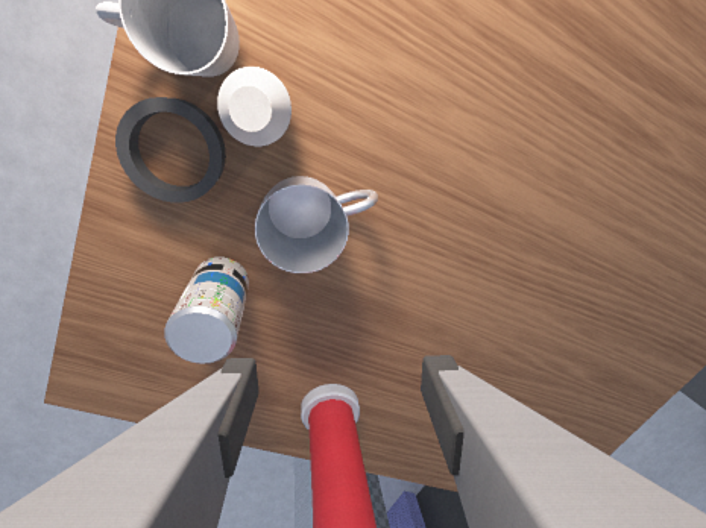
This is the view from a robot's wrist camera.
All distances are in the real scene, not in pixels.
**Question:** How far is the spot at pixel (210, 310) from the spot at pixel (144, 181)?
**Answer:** 154 millimeters

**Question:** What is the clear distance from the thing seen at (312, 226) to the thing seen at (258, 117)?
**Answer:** 39 millimeters

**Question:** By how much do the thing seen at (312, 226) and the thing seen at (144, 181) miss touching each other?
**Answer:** 52 millimeters

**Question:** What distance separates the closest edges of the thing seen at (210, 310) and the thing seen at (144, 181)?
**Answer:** 75 millimeters

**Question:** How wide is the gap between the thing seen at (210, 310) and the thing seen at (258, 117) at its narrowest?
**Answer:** 145 millimeters

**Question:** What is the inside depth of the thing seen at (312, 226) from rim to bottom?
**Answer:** 78 millimeters

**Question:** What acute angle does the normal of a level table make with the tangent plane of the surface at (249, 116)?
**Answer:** 90°

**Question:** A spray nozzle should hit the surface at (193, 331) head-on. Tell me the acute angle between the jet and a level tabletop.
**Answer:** 90°

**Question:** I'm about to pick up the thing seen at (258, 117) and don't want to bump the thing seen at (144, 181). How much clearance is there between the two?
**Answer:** 22 millimeters

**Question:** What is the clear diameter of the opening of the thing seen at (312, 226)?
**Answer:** 88 millimeters

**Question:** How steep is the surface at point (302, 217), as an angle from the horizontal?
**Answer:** 0°

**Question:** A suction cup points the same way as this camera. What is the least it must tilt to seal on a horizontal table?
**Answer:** 26°

